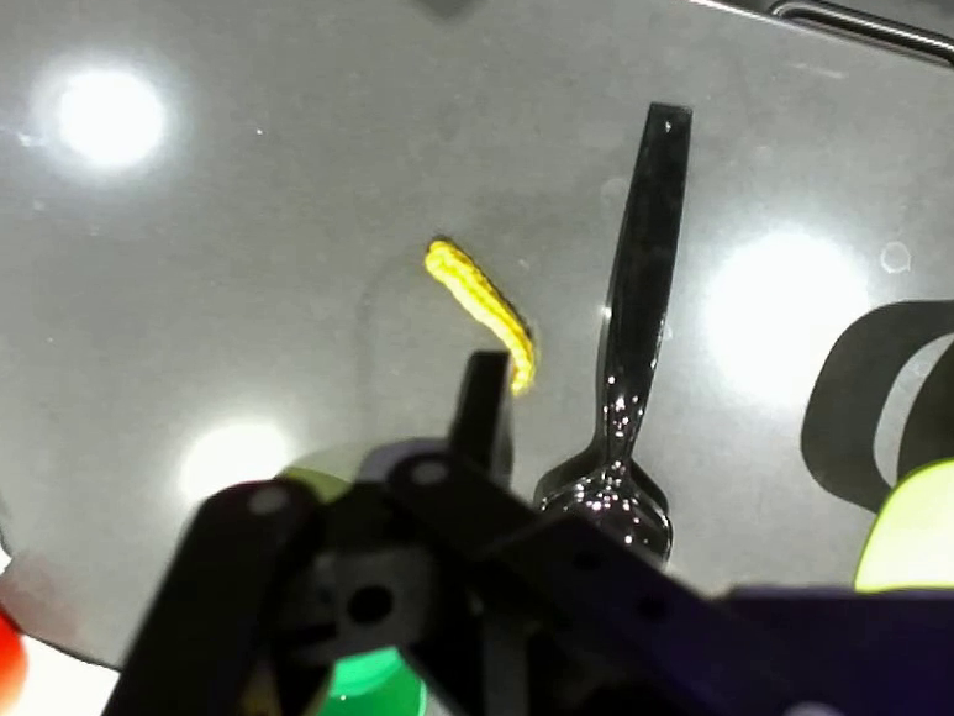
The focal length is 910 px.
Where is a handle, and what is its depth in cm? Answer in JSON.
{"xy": [649, 228], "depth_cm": 35.5}
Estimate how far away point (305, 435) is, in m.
0.40
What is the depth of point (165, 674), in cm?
8.1
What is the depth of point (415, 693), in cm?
40.2
